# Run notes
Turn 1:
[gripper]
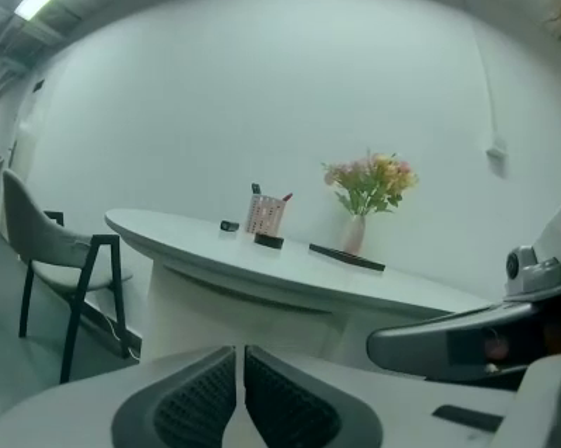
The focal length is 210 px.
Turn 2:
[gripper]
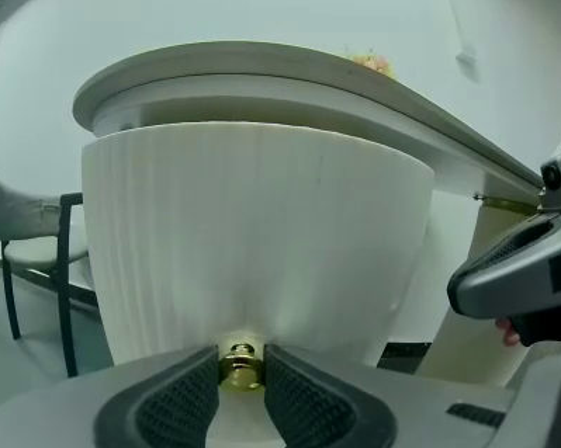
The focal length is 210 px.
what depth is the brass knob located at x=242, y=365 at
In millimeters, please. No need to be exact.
91 millimeters
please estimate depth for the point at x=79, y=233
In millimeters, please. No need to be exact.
592 millimeters
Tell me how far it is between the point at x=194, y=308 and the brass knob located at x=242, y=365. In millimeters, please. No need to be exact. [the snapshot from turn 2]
39 millimeters
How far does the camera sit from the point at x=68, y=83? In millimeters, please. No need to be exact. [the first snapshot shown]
1159 millimeters
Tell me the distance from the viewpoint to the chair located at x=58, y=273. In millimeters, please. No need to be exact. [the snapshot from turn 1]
556 millimeters
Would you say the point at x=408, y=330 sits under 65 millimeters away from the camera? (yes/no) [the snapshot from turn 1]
No
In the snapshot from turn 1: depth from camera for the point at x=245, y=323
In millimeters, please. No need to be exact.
242 millimeters
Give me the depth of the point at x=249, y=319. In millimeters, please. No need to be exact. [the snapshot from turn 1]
243 millimeters
